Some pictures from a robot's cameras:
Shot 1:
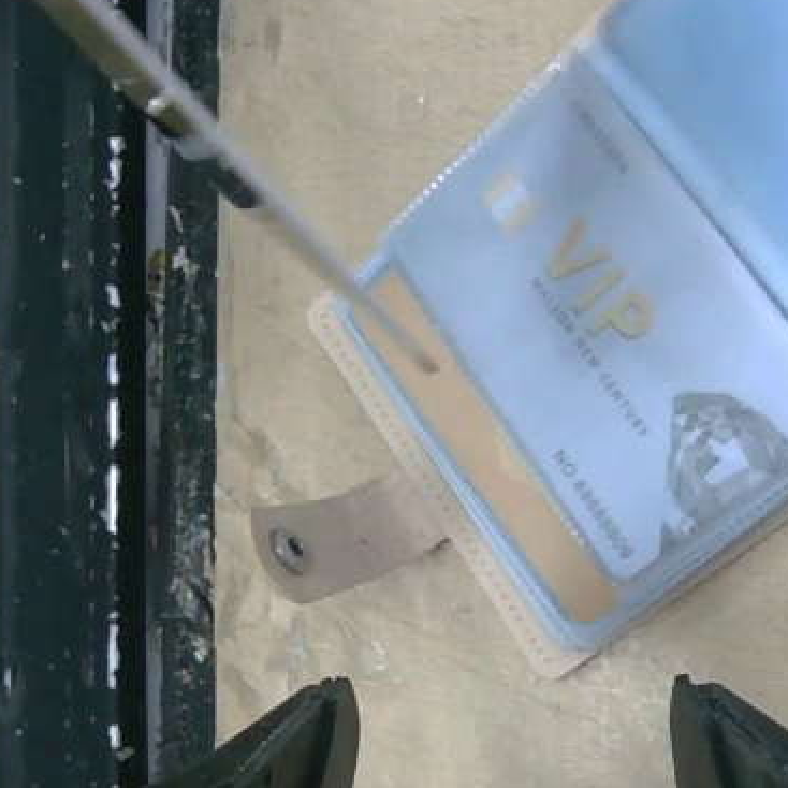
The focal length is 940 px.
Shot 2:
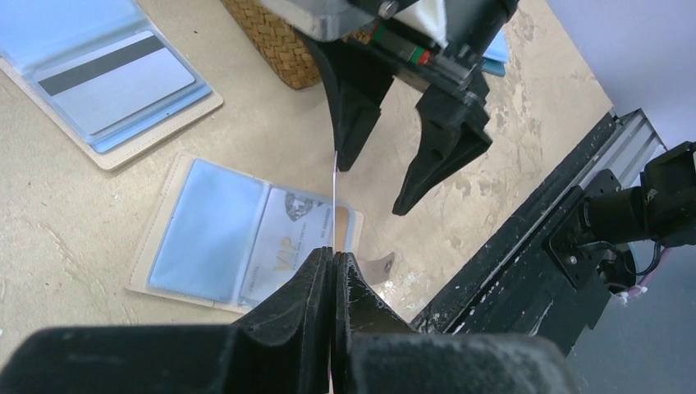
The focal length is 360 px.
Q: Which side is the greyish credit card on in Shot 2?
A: Left.
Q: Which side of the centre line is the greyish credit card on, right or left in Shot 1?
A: Right.
